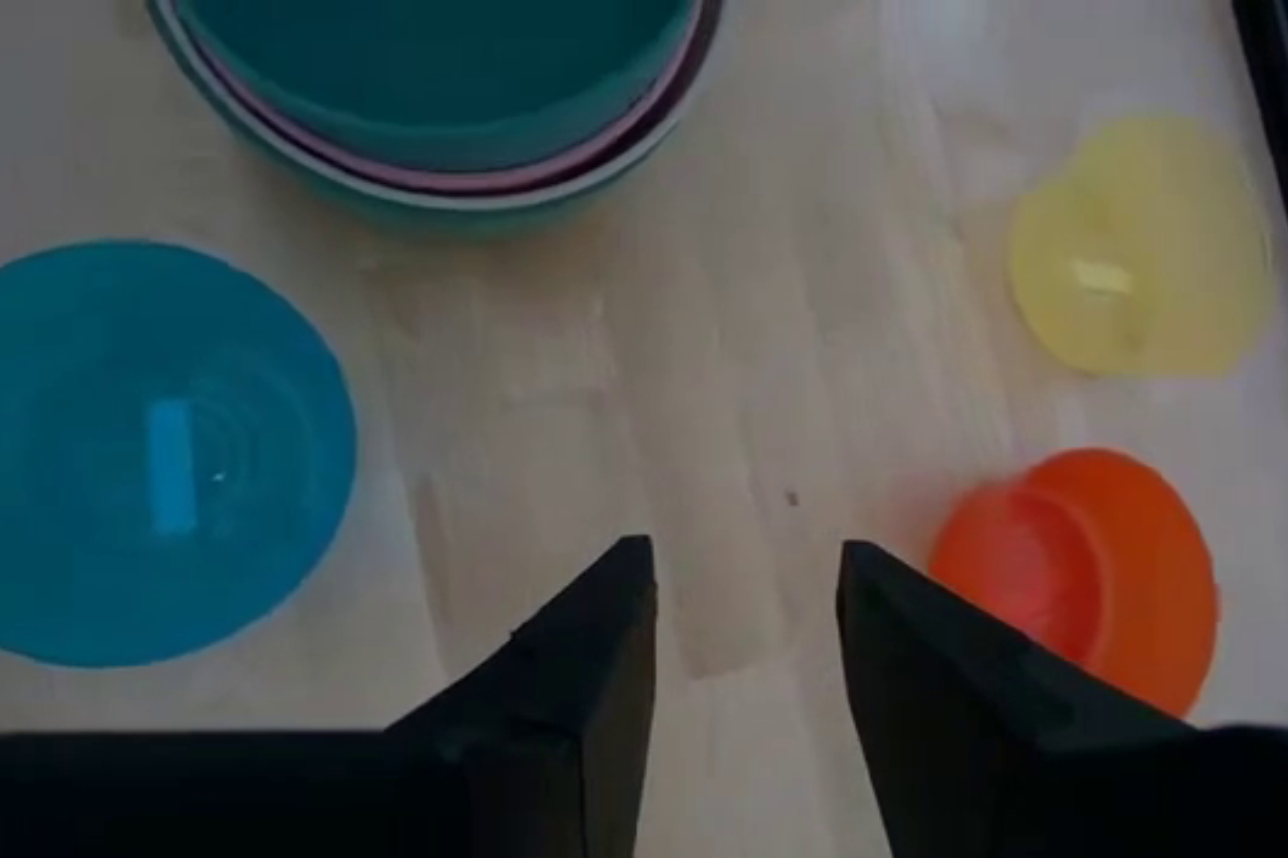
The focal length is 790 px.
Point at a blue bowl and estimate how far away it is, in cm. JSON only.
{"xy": [110, 450], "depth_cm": 26.0}
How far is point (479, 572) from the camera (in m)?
0.291
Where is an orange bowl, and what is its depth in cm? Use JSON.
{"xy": [1085, 572], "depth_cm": 36.1}
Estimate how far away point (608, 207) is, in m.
0.322
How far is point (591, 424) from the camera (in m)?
0.309
